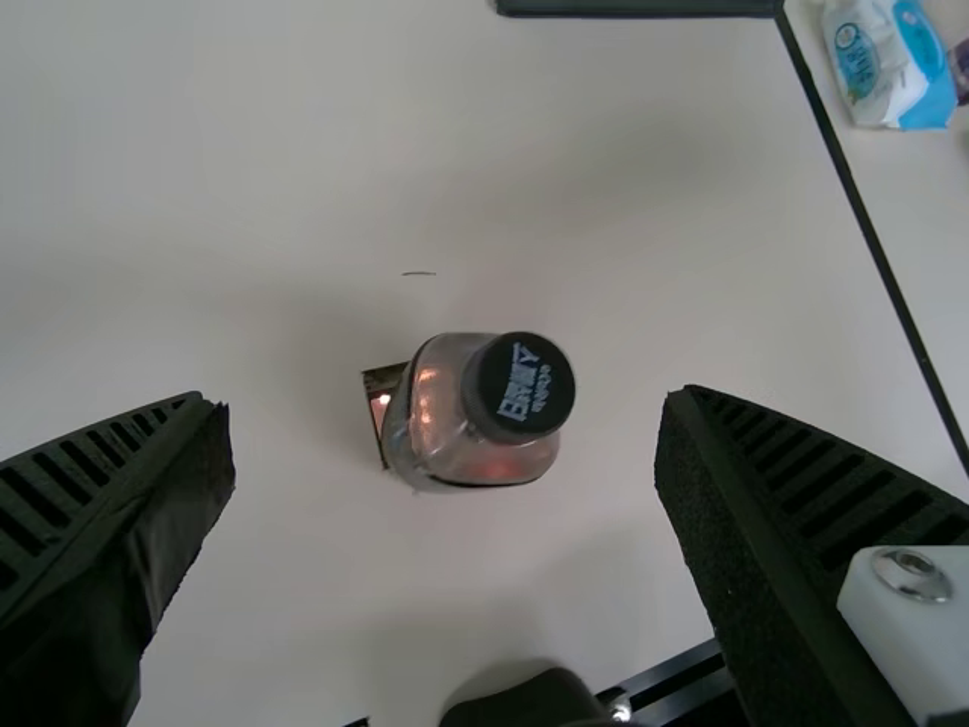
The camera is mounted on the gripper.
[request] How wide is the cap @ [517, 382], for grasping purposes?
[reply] 0.04 metres
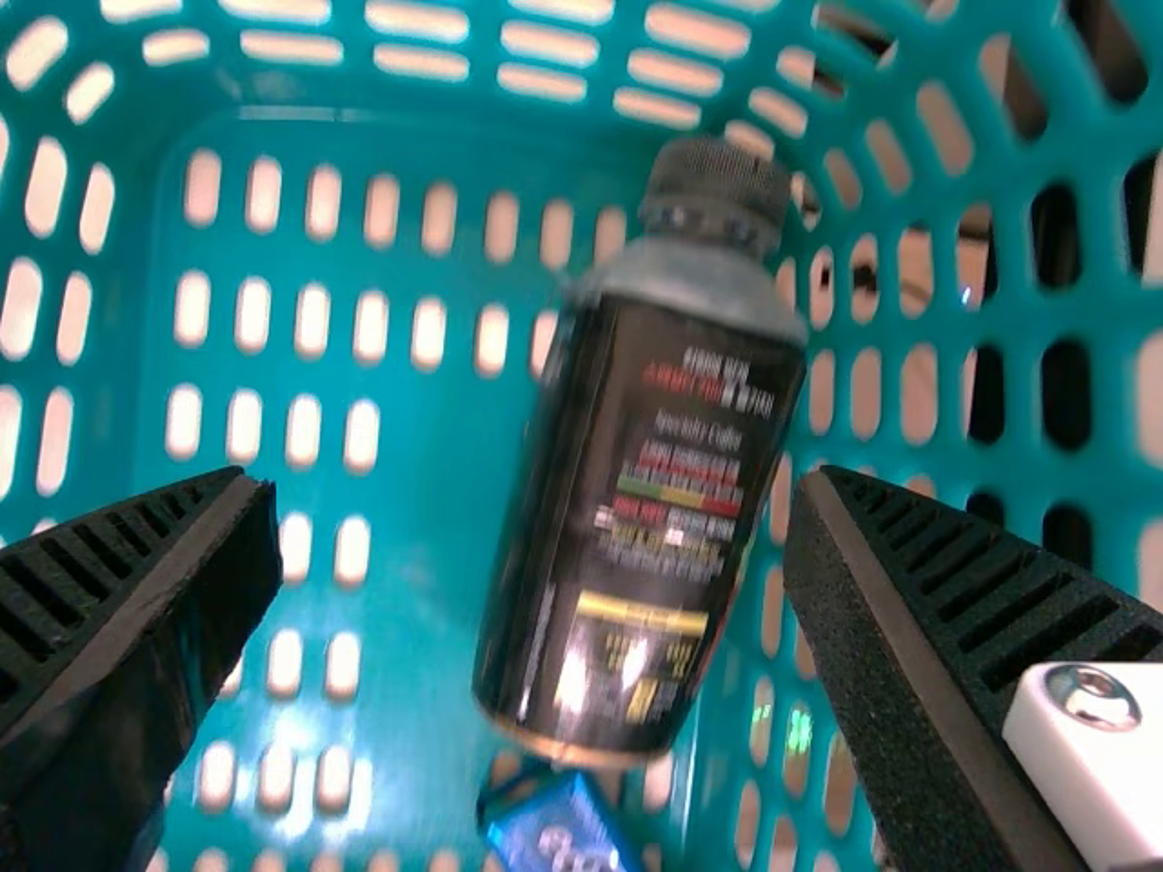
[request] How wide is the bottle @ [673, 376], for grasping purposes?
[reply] 0.06 metres
